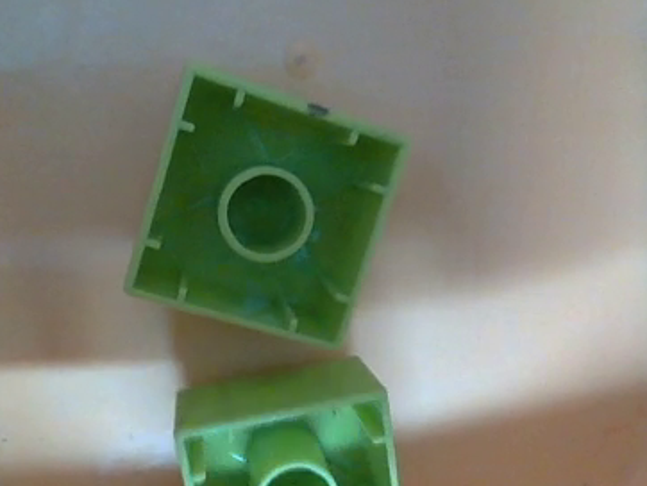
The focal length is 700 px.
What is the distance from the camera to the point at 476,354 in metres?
0.128

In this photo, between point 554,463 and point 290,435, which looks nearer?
point 290,435

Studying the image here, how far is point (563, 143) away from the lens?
0.411 ft

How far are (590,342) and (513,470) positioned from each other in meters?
0.029

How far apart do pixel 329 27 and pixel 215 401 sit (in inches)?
2.48

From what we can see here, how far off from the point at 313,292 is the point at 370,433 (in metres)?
0.023

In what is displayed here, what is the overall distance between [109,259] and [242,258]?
0.024 meters

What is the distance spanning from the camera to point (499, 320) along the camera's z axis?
128 millimetres

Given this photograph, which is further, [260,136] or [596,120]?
[596,120]

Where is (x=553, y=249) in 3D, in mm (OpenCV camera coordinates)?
(42, 1, 128)

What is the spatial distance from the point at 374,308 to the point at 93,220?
5.0 cm

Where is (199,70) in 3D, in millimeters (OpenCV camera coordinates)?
(-16, -22, 93)

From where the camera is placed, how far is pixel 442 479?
0.428 ft

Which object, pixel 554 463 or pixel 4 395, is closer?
pixel 4 395

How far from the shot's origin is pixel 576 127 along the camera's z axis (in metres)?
0.125

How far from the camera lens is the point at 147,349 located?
0.117 meters

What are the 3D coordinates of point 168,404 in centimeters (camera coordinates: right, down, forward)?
(-2.7, 2.8, 11.9)

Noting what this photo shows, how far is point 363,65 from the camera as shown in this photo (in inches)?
4.62

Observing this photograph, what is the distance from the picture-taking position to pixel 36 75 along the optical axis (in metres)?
0.108

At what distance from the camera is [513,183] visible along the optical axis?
0.409 ft

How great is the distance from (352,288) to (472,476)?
5.6cm
